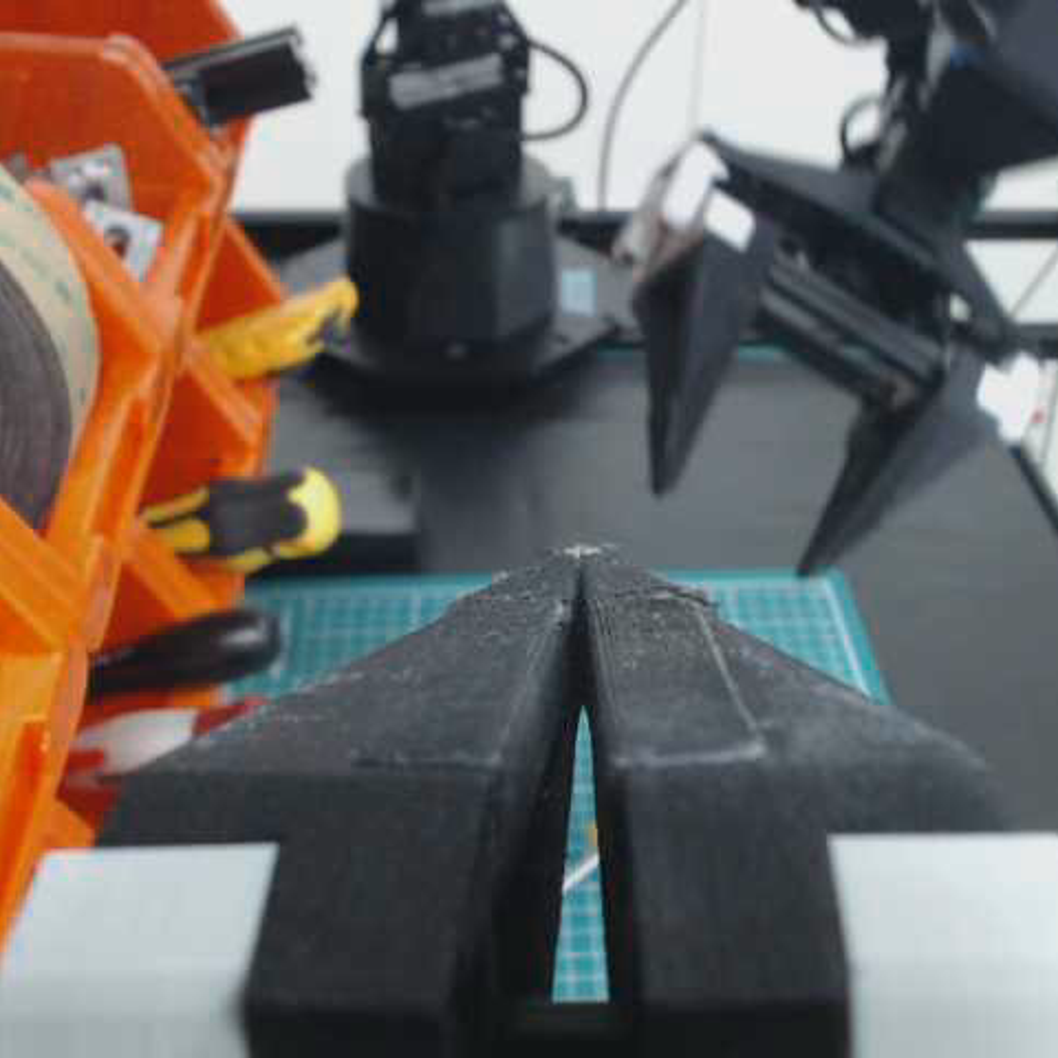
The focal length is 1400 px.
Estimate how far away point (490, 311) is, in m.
0.781
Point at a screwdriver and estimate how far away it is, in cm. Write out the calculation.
Location: (243, 523)
Edges: (161, 535), (341, 512)
Span in the image = √((341 - 161)² + (535 - 512)²) = 181 px
Physical span ≈ 5.1 cm
Distance from the camera = focal length · physical span / span in the image = 1400 · 5.1 / 181 = 39.4 cm
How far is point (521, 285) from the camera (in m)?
0.786
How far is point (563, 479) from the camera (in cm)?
72.5
